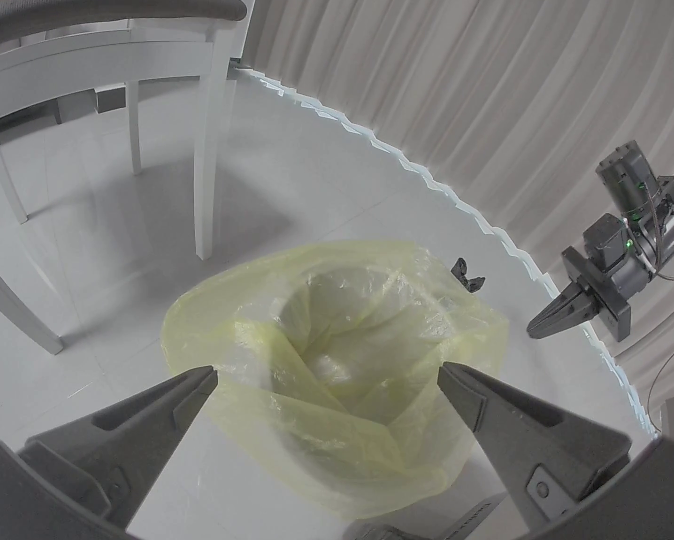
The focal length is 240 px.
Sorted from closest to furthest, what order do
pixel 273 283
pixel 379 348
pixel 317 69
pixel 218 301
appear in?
pixel 218 301, pixel 273 283, pixel 379 348, pixel 317 69

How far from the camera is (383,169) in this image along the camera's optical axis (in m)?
1.112

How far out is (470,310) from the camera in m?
0.276

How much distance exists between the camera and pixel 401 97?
3.656 ft

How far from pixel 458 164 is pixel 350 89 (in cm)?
79.3

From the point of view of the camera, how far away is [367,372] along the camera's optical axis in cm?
34.2

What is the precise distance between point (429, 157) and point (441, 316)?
4.126 feet

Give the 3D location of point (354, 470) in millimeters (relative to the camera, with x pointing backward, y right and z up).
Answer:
(-147, 14, -143)

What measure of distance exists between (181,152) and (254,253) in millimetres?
469

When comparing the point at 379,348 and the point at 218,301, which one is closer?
the point at 218,301

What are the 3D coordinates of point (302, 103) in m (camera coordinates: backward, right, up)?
(-1.399, -0.218, 1.107)

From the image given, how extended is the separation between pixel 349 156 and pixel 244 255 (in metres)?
0.785

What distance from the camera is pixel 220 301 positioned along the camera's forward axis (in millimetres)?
174

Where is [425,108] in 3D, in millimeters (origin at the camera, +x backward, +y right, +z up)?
(-1122, 491, 859)

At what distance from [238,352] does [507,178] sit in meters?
1.403

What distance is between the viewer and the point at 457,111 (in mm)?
1046

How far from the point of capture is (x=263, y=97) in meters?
1.231

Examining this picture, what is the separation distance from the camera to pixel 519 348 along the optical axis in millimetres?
693

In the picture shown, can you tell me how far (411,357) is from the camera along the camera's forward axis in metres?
0.298

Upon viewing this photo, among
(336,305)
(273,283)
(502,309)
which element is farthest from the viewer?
(502,309)

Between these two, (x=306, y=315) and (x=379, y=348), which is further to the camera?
(x=379, y=348)

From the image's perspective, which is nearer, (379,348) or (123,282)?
(379,348)

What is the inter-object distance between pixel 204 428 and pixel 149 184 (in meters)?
0.585
